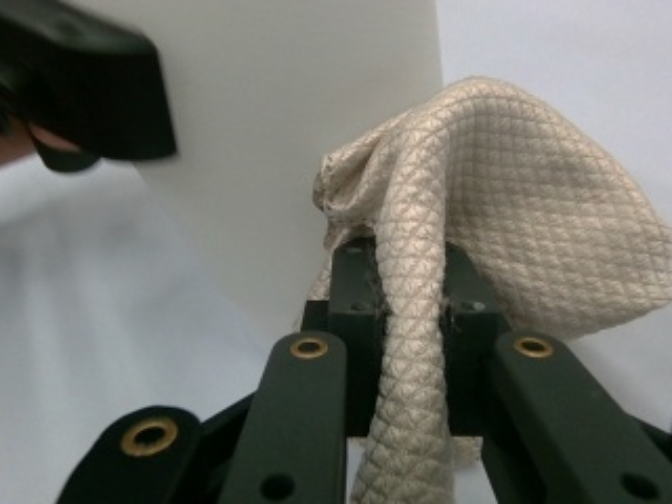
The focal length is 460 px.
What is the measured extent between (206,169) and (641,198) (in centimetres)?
10.3

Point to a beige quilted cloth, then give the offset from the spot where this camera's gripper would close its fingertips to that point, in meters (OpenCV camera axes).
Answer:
(500, 198), offset (0.021, -0.018, -0.015)

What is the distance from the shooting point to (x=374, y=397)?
77 mm

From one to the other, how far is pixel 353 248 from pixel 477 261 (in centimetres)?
3.0

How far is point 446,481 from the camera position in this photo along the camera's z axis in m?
0.072

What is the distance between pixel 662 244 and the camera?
9.0 cm

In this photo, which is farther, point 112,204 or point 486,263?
point 112,204

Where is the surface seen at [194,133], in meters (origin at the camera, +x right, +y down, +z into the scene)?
(-0.035, -0.030, 0.116)

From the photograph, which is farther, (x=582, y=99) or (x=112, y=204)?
(x=112, y=204)

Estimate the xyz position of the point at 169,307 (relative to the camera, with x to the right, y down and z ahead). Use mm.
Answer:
(-70, 23, 195)

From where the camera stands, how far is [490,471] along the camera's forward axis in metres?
0.070

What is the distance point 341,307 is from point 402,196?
2.4cm

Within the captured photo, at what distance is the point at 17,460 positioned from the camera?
163mm

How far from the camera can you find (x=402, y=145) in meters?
0.086

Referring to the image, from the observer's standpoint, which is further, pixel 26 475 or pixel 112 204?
pixel 112 204

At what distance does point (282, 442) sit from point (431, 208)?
49 mm

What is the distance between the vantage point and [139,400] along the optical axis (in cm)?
16.7

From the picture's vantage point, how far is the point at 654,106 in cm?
19.8
